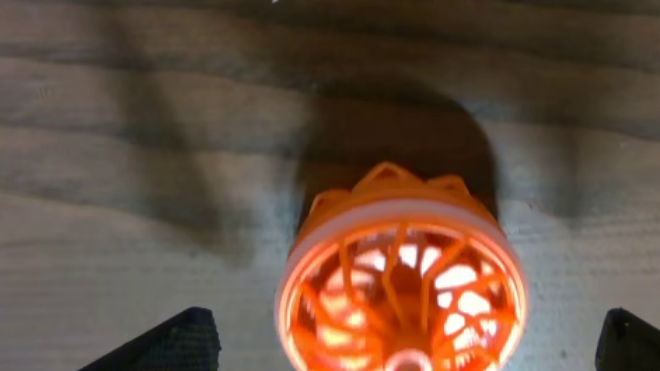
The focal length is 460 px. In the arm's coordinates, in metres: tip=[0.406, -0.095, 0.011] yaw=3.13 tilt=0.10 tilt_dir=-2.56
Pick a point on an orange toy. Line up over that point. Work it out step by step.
Orange toy: pixel (401, 298)
Going straight down, the gripper lands at: (394, 333)
Gap right in the picture ≈ 0.001 m
Gap up in the picture ≈ 0.013 m
Picture right, in the arm's axes = (cos(yaw), sin(yaw)) = (cos(3.13), sin(3.13)) = (-1.000, 0.012)
Picture up, in the arm's axes = (-sin(yaw), cos(yaw)) = (-0.012, -1.000)
Move = gap right · picture right + gap up · picture up = 0.001 · (-1.000, 0.012) + 0.013 · (-0.012, -1.000) = (-0.001, -0.013) m
Target = tip + move = (0.406, -0.095) + (-0.001, -0.013) = (0.405, -0.108) m
Length of the move = √((-0.001)² + (-0.013)²) = 0.013 m
Lined up to begin with (within 0.02 m)? 0.013 < 0.02, so yes
